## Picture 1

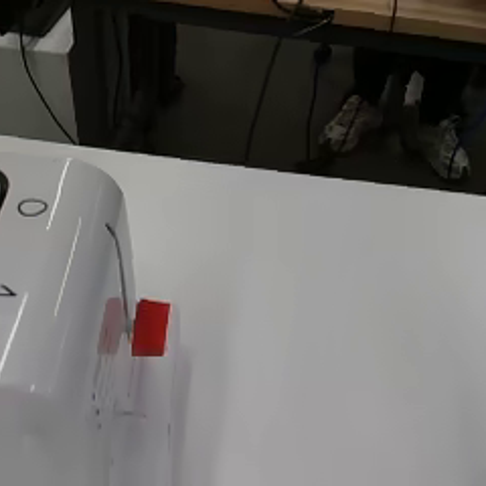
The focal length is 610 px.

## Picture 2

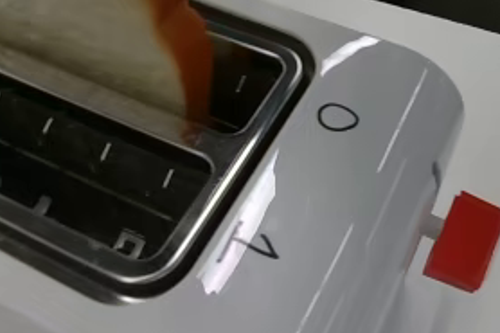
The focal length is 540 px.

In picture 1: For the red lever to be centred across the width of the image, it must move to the right.
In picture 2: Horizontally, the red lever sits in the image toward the right.
